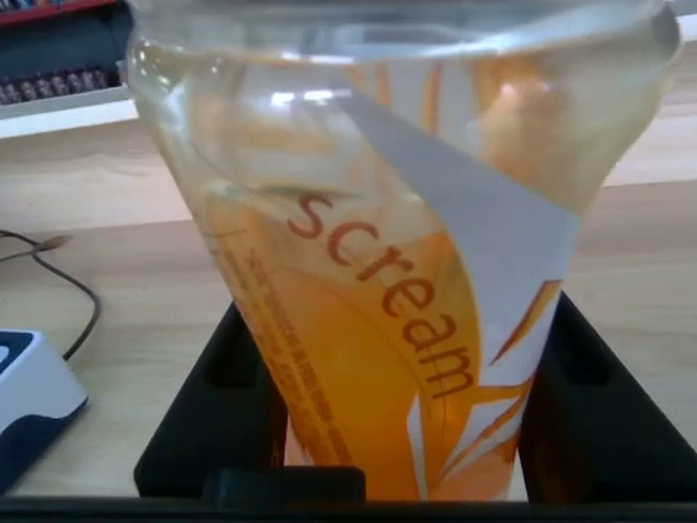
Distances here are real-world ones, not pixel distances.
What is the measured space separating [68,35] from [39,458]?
7.538ft

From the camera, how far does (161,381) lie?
35.8 centimetres

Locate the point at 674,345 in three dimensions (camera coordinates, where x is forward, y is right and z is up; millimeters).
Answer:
(304, 211, -54)

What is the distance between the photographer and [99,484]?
284mm

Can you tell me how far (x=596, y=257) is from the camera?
402 mm

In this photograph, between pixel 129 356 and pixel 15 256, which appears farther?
pixel 15 256

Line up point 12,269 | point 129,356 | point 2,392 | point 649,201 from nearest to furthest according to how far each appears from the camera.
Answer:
point 2,392 → point 129,356 → point 649,201 → point 12,269

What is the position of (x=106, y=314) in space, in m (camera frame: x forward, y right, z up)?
(0.457, -0.230, -0.051)

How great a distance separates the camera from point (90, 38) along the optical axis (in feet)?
6.770

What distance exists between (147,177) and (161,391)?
0.353 m

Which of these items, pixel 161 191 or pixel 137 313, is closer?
pixel 137 313

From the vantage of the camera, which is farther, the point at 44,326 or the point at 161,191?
the point at 161,191

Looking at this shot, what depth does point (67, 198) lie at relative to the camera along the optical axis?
654 millimetres

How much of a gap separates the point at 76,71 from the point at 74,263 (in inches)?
78.15

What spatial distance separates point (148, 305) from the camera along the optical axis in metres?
0.459

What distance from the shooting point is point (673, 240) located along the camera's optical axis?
40.8cm

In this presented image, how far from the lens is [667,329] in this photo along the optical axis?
31.8cm

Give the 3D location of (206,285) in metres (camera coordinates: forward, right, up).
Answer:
(0.475, -0.141, -0.025)

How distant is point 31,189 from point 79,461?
1.628ft

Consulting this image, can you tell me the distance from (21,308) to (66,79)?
2.098 m

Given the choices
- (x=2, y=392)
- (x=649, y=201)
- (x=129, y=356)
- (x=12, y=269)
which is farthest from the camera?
(x=12, y=269)

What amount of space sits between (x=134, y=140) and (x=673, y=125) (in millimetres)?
596

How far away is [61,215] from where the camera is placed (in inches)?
26.44
